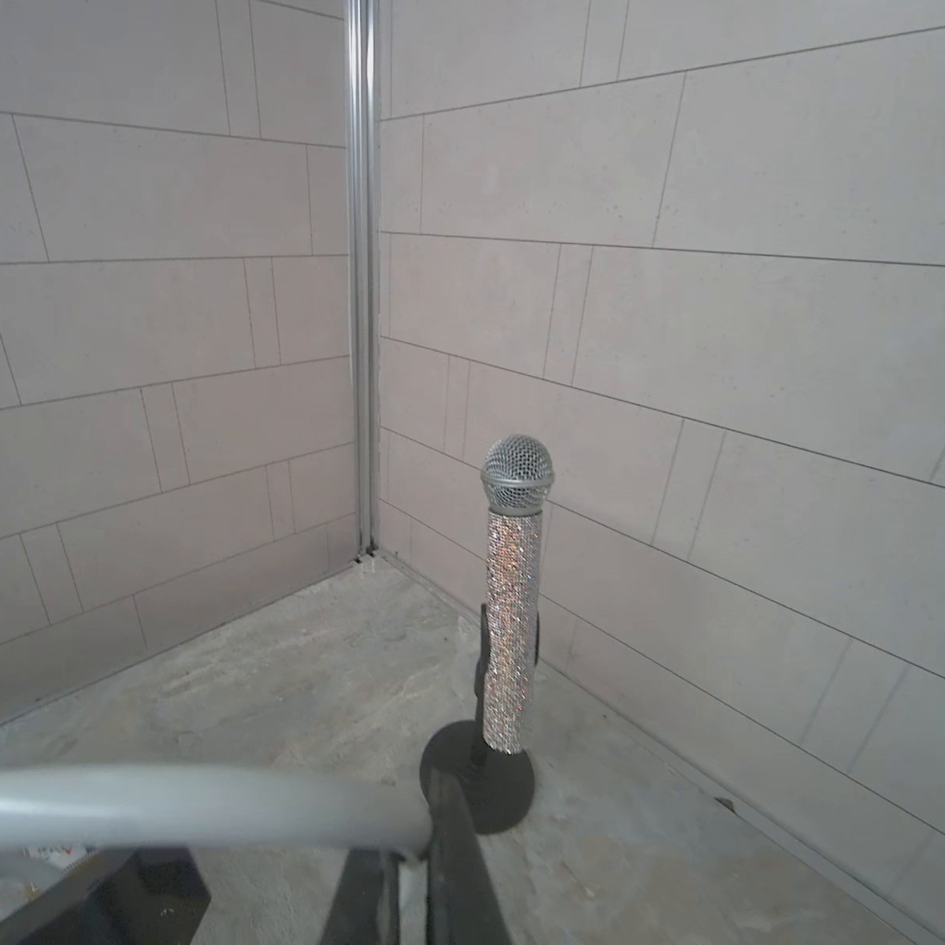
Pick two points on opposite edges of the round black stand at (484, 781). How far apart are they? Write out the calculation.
Real span ~ 11.3 cm
Endpoints: (426, 745), (528, 809)
Apparent span = sqrt((528 - 426)**2 + (809 - 745)**2) = 120 px
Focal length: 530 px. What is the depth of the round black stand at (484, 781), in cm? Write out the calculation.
Depth = focal length * real span / apparent span = 530 * 11.3 / 120 = 49.9 cm
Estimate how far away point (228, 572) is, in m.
0.792
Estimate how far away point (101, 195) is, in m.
0.549
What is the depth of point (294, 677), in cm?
65.7
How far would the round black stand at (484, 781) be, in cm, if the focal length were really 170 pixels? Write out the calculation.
Depth = focal length * real span / apparent span = 170 * 11.3 / 120 = 16.0 cm
